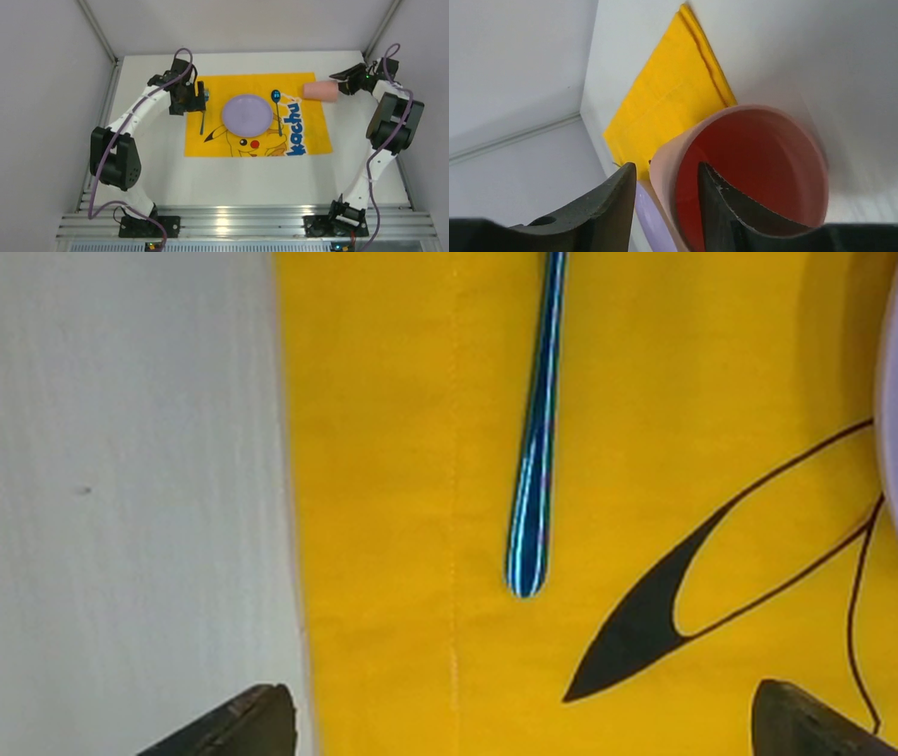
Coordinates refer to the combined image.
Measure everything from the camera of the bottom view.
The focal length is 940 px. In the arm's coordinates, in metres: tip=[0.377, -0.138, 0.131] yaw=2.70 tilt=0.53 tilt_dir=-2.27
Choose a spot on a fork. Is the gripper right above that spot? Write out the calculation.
Fork: at (545, 320)
Going straight down, the gripper lands at: (462, 515)
Error right in the image: about 0.023 m
Error up in the image: about 0.050 m
Image right, in the arm's axes = (cos(yaw), sin(yaw)) = (cos(2.70), sin(2.70)) = (-0.904, 0.427)
Image up, in the arm's axes = (-sin(yaw), cos(yaw)) = (-0.427, -0.904)
Move = error right * image right + error up * image up = 0.023 * (-0.904, 0.427) + 0.050 * (-0.427, -0.904) = (-0.042, -0.035) m
New position = tip + move = (0.377, -0.138) + (-0.042, -0.035) = (0.335, -0.173) m
Length of the move = sqrt((-0.042)^2 + (-0.035)^2) = 0.055 m
Lined up (within 0.02 m)? 0.055 >= 0.02, so no
